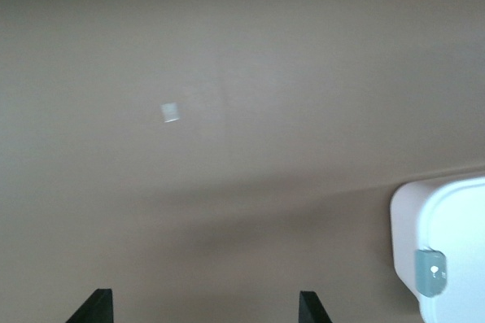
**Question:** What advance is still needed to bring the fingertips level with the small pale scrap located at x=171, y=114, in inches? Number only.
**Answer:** 15.4

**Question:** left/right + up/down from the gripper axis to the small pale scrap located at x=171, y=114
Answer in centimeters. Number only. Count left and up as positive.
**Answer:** [8.6, 13.9]

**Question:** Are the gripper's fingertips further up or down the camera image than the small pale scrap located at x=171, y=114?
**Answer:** down

